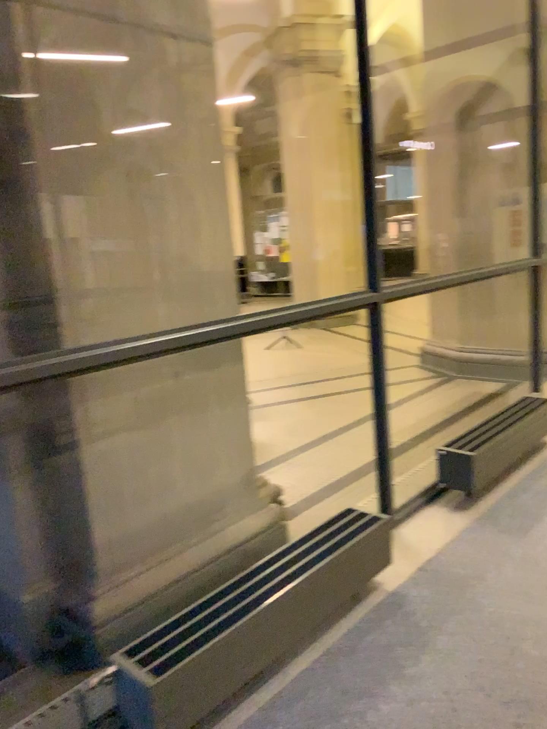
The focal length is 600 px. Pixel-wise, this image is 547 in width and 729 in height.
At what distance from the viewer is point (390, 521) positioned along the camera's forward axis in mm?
2975

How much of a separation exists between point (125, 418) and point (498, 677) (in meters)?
1.55

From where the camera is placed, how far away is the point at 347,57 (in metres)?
2.58

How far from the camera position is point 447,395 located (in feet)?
16.2

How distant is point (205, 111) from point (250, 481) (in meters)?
1.71

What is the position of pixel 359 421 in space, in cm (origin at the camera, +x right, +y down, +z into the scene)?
(68, 51, 472)

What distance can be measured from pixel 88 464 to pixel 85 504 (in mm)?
145

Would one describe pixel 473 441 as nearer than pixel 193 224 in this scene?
No

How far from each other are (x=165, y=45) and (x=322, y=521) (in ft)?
7.55

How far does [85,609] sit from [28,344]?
97cm

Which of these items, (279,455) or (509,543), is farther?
(279,455)

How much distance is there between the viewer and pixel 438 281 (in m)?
3.20

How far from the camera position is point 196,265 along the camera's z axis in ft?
8.30

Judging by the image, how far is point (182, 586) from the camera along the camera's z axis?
2.44 m

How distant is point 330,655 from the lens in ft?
6.76

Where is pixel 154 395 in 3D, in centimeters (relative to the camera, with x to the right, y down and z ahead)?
(-47, 16, 241)

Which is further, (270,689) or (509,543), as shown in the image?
(509,543)

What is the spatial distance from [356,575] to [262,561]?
0.49m

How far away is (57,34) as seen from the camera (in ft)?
6.57

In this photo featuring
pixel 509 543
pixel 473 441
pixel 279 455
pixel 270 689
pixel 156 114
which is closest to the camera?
pixel 270 689

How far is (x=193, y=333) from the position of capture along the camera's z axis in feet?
6.59

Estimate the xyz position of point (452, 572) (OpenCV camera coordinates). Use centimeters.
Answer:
(74, 89, 248)

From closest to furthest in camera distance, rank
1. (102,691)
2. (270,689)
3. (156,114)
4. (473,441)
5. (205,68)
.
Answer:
1. (102,691)
2. (270,689)
3. (156,114)
4. (205,68)
5. (473,441)
